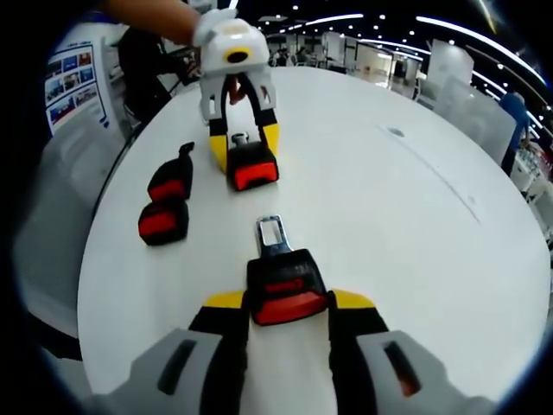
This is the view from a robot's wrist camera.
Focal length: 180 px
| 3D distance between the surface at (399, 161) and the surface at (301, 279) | 249 mm |
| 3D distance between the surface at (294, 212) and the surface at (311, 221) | 20 mm |
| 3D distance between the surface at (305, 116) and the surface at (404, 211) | 276 mm |
